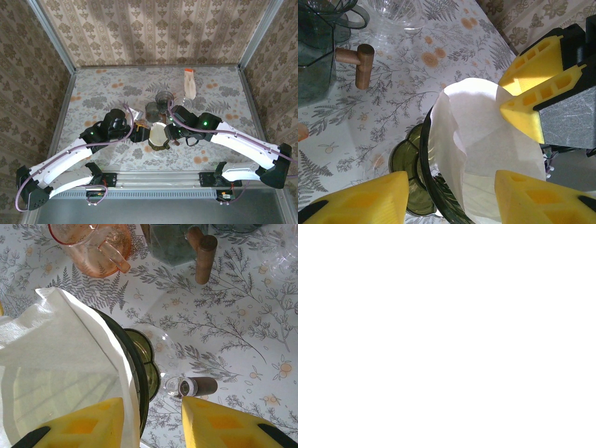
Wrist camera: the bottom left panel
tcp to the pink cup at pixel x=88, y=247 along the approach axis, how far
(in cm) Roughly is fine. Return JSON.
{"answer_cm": 19}
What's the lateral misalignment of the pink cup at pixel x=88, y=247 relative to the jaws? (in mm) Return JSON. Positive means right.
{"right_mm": -78}
